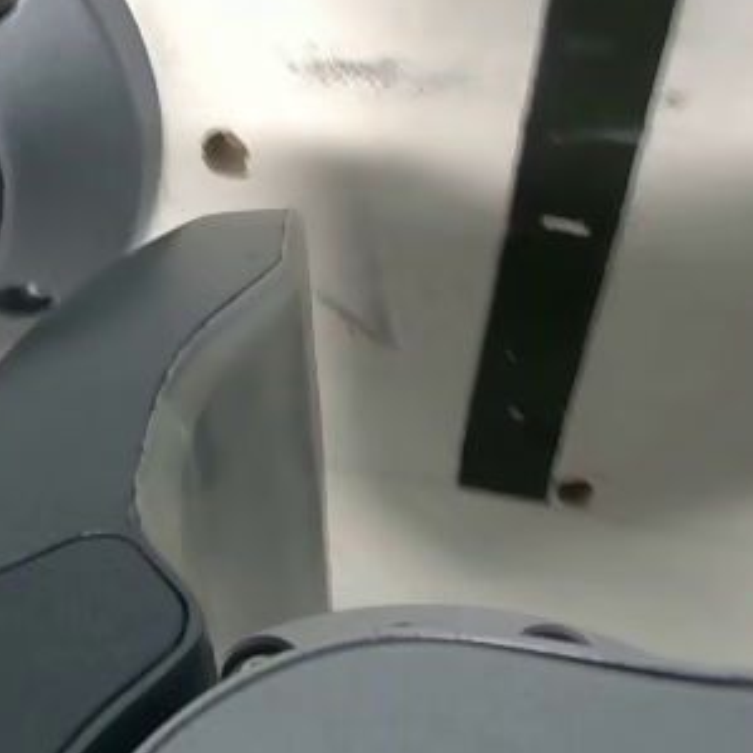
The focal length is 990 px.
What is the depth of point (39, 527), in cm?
7.6
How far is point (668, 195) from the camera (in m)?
0.168
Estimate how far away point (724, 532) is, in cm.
20.8
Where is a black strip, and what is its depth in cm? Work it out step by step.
Position in the image: (590, 134)
Edge pixels: (535, 81), (654, 105)
Apparent size = √((654 - 535)² + (105 - 81)²) = 121 px
Physical size ≈ 1.9 cm
Distance = focal length · physical size / apparent size = 990 · 1.9 / 121 = 15.5 cm
